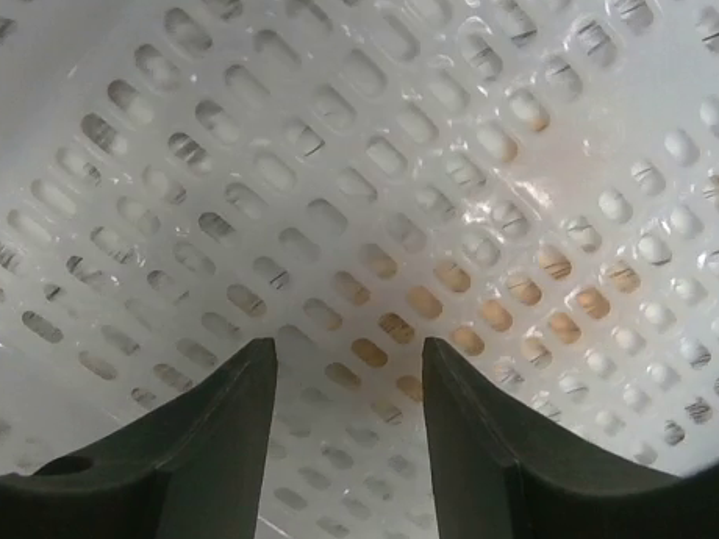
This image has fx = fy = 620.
Estimate the camera's range to pixel (74,378). Measure in cm. -> 15.7 cm
Estimate the camera's range to pixel (605,461). Measure in cm. -> 7.6 cm
Estimate the camera's range to pixel (644,60). Measure in cm. -> 13.5 cm
Estimate the camera's range to pixel (310,69). Measure in cm. -> 13.2 cm
Estimate the camera's range to pixel (627,278). Measure in cm. -> 15.5 cm
